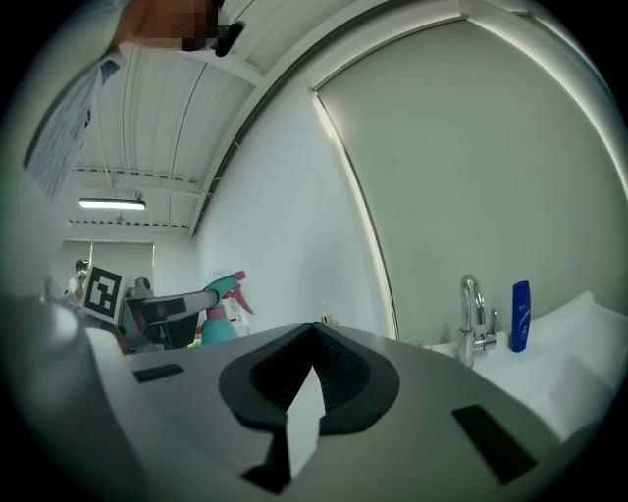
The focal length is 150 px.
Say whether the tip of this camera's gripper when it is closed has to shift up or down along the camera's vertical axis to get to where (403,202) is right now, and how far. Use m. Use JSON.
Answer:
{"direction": "up", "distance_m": 0.264}

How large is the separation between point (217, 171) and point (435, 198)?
2.470 m

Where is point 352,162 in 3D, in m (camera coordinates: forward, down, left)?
(0.728, -0.483, -0.209)

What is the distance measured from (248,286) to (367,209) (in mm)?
1031

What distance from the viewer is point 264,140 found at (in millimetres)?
1065

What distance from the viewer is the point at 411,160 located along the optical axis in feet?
1.787

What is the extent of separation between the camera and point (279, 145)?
2.984 feet

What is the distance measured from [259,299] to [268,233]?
47.8cm

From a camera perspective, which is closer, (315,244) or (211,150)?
(315,244)

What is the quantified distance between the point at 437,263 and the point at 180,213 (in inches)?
164.46

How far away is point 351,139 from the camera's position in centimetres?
73.1

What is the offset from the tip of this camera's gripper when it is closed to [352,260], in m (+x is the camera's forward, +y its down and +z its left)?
(0.443, -0.015, -0.152)

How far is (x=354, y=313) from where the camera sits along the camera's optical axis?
1.760 ft

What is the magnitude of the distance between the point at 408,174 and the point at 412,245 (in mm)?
324

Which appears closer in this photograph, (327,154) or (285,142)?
(327,154)

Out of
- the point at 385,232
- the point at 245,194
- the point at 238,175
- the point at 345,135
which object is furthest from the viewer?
the point at 238,175

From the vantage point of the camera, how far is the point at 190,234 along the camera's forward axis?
3327 millimetres

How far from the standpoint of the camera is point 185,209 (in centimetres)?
255.3

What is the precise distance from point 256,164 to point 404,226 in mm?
1215

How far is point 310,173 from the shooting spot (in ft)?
2.305

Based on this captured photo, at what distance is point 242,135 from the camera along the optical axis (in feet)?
4.739

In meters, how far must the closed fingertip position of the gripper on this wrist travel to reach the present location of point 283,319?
0.824

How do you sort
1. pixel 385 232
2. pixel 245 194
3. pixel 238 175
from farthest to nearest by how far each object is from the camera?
1. pixel 238 175
2. pixel 245 194
3. pixel 385 232

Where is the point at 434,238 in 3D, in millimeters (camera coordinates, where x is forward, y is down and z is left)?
(500, -47, -480)

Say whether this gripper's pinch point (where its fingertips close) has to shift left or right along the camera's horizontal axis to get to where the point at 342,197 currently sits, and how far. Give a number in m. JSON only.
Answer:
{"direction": "right", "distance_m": 0.123}

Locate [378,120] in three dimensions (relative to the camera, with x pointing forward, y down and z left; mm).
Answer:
(628, -725, -354)

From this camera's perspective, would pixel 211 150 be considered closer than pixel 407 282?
No
